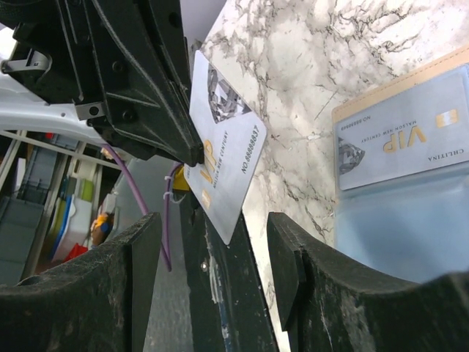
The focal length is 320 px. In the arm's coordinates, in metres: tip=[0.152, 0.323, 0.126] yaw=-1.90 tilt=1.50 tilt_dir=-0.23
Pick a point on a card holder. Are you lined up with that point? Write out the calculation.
Card holder: at (422, 221)
Going straight down, the gripper lands at: (229, 221)
Error right in the picture ~ 0.045 m
Error up in the picture ~ 0.007 m
Picture right, in the arm's axes = (cos(yaw), sin(yaw)) = (cos(-1.90), sin(-1.90)) = (-0.323, -0.946)
Picture up, in the arm's axes = (-sin(yaw), cos(yaw)) = (0.946, -0.323)
Move = error right * picture right + error up * picture up = 0.045 * (-0.323, -0.946) + 0.007 * (0.946, -0.323) = (-0.008, -0.045) m
Goal = tip + move = (0.152, 0.323) + (-0.008, -0.045) = (0.144, 0.278) m
Length of the move = sqrt((-0.008)**2 + (-0.045)**2) = 0.046 m
Lined up (within 0.02 m)? 0.046 >= 0.02, so no
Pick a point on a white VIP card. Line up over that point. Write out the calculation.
White VIP card: at (407, 137)
Going straight down, the gripper lands at: (229, 221)
Error right in the picture ~ 0.054 m
Error up in the picture ~ 0.062 m
Picture right, in the arm's axes = (cos(yaw), sin(yaw)) = (cos(-1.90), sin(-1.90)) = (-0.323, -0.946)
Picture up, in the arm's axes = (-sin(yaw), cos(yaw)) = (0.946, -0.323)
Move = error right * picture right + error up * picture up = 0.054 * (-0.323, -0.946) + 0.062 * (0.946, -0.323) = (0.041, -0.071) m
Goal = tip + move = (0.152, 0.323) + (0.041, -0.071) = (0.193, 0.252) m
Length of the move = sqrt(0.041**2 + (-0.071)**2) = 0.082 m
Lined up before the move (within 0.02 m)? 0.082 >= 0.02, so no
